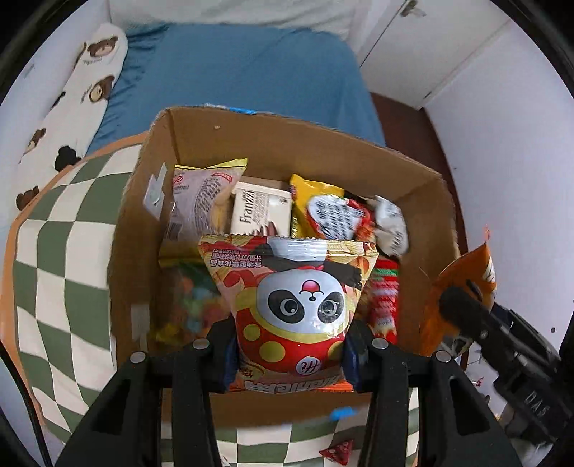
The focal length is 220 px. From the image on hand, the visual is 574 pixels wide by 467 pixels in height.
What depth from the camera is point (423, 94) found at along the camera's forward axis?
1364mm

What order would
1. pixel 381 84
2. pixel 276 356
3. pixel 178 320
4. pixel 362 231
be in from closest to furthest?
pixel 276 356 < pixel 178 320 < pixel 362 231 < pixel 381 84

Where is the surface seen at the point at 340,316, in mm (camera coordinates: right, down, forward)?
(22, 31, 89)

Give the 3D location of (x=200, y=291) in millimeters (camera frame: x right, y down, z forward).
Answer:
(-82, 44, 192)

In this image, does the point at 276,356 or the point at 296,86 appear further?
the point at 296,86

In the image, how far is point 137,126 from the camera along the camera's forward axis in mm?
546

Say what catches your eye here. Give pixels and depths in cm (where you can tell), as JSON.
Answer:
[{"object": "green-white checkered cloth", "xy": [53, 265]}, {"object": "panda snack bag", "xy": [291, 309], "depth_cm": 8.6}, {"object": "open cardboard box", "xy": [136, 222], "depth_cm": 14.4}]

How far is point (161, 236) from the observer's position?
0.660 ft

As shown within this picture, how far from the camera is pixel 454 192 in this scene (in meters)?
1.462

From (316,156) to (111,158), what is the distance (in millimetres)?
294

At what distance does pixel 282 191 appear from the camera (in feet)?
0.787

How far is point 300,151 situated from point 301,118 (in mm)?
592

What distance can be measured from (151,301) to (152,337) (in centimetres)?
3.7

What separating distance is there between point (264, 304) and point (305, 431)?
28.2cm

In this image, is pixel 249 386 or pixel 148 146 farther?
pixel 148 146

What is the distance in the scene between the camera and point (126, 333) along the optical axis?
0.121m

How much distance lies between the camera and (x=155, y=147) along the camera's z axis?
14.9cm

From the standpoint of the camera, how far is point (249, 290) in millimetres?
91
